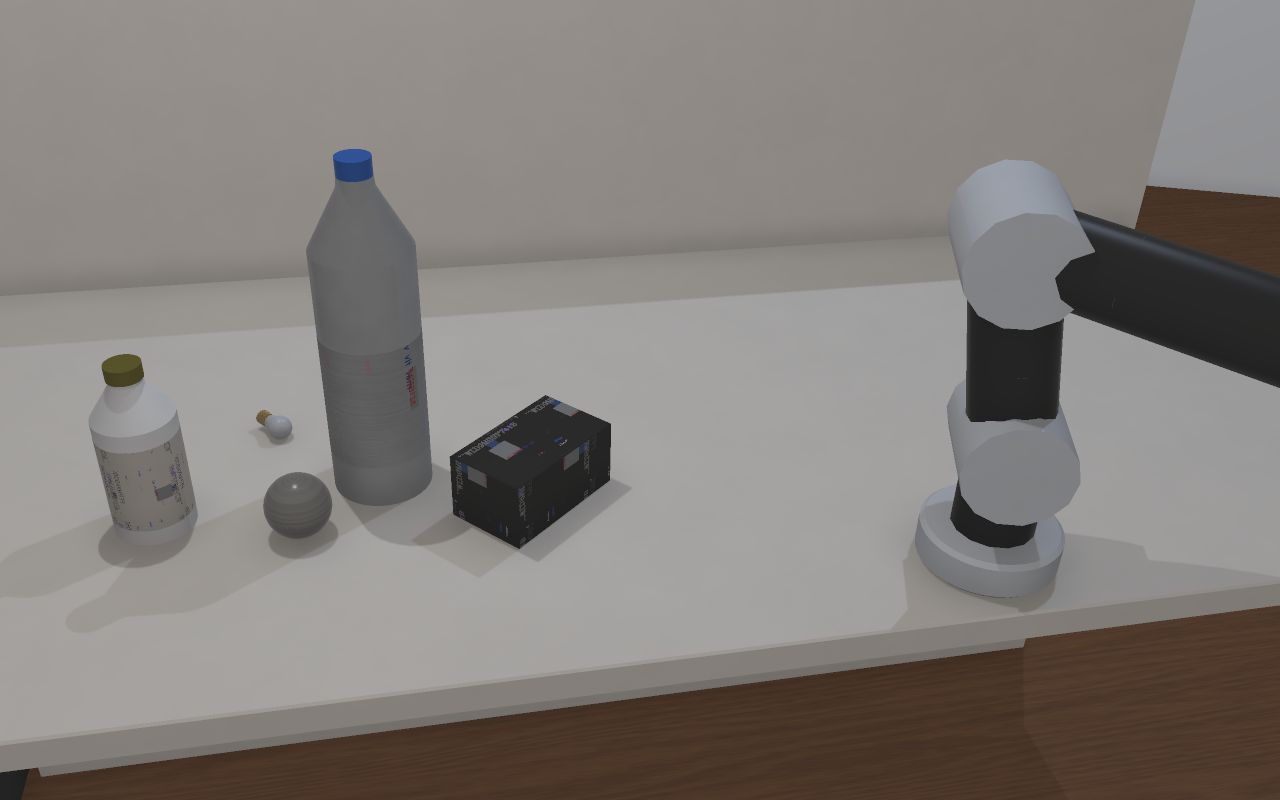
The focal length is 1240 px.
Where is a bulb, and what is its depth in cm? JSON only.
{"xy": [275, 424], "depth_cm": 117.1}
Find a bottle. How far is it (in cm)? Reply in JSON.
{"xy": [141, 456], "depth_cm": 100.1}
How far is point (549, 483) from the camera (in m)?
1.060
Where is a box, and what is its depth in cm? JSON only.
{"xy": [530, 470], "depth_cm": 104.6}
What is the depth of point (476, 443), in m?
1.077
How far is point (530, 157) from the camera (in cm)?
145.1
